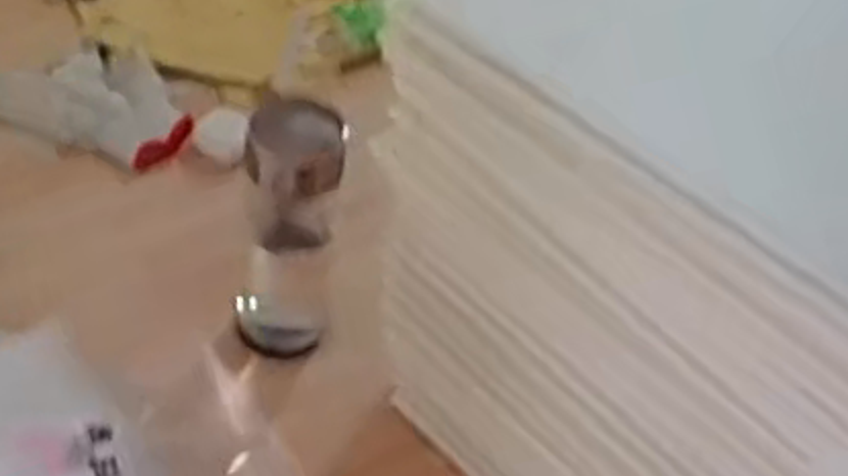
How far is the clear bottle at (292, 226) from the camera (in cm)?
82.9
